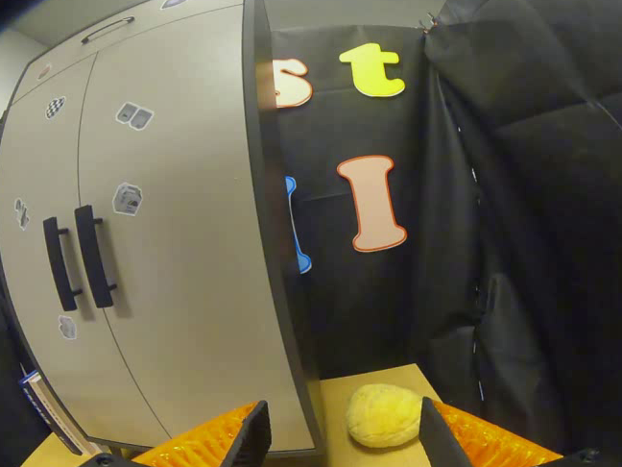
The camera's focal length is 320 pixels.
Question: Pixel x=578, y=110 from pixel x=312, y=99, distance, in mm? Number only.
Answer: 722

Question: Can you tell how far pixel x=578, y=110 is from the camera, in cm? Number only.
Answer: 32.3

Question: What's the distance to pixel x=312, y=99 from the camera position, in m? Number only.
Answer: 0.869

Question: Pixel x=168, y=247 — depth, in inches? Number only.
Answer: 14.2

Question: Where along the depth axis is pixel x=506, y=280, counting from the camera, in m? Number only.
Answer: 0.753

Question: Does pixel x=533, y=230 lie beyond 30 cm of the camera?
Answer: yes

